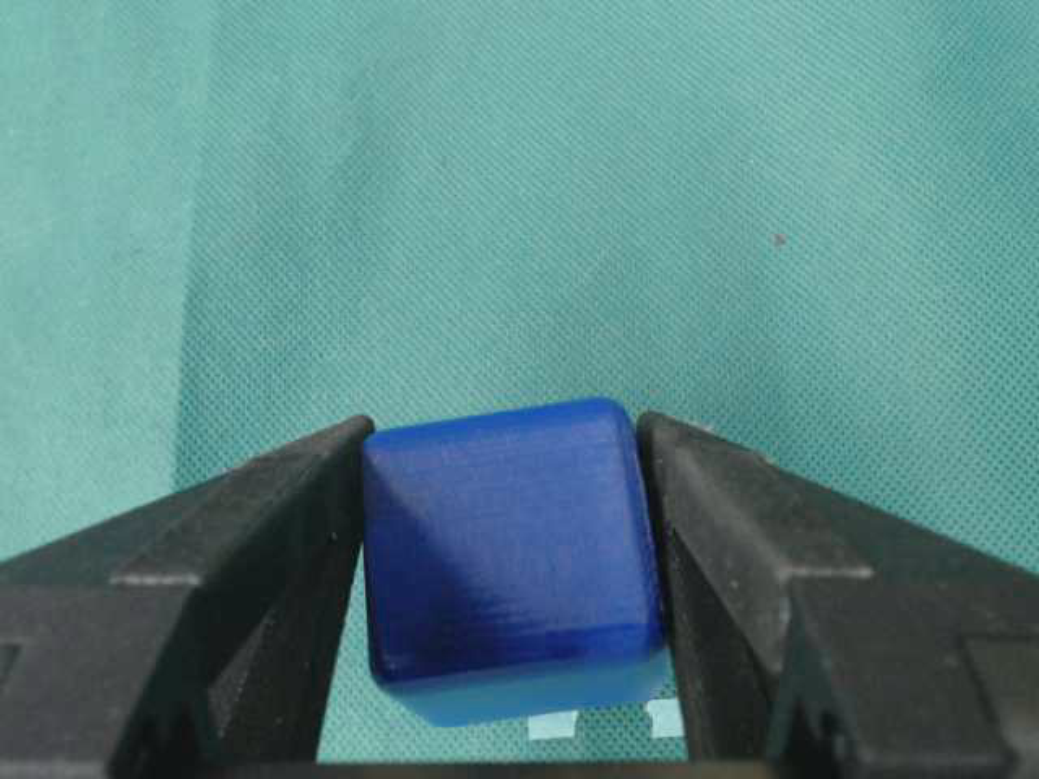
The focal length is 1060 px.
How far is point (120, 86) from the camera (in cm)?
24.7
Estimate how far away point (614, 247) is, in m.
0.222
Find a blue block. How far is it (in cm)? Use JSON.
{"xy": [510, 563], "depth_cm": 13.3}
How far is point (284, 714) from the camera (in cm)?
12.1
